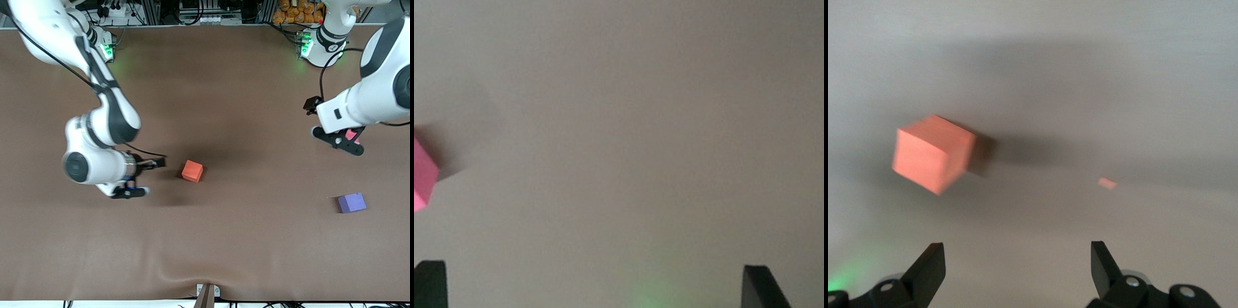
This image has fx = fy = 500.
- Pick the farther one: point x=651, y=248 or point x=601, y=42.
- Point x=651, y=248
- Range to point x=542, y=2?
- 44 centimeters
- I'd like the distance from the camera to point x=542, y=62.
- 47 centimeters
